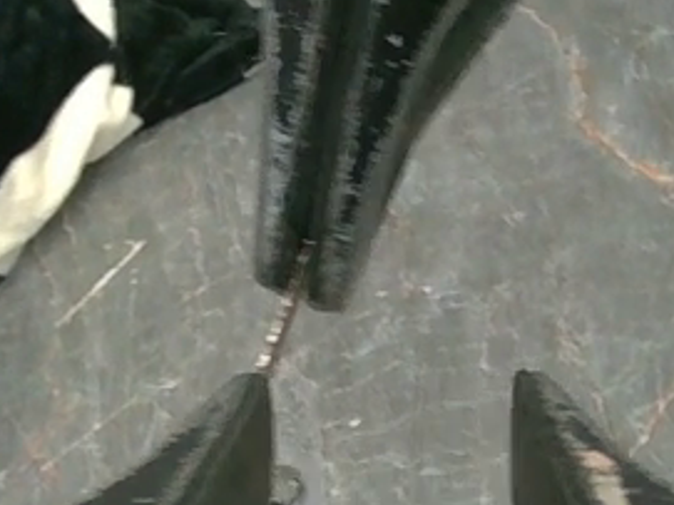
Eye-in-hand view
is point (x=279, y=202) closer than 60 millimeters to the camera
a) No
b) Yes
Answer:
a
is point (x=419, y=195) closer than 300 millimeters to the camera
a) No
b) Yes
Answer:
a
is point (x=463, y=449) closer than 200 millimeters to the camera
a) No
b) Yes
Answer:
a
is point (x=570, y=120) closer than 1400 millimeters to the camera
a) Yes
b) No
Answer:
a
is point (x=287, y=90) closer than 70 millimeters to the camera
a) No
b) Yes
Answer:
a
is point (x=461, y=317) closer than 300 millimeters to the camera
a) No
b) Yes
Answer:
a
